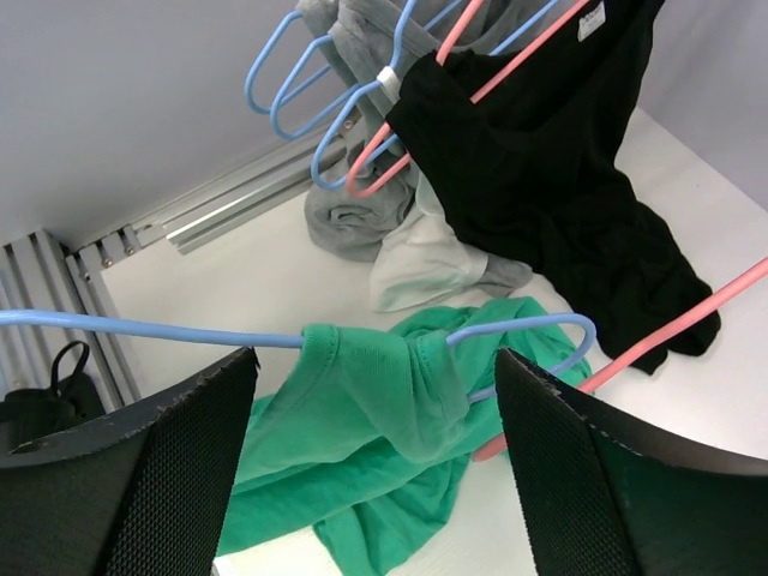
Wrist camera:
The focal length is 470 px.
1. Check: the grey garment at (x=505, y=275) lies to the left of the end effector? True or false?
False.
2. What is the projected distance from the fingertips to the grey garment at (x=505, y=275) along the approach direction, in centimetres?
Close to 26.3 cm.
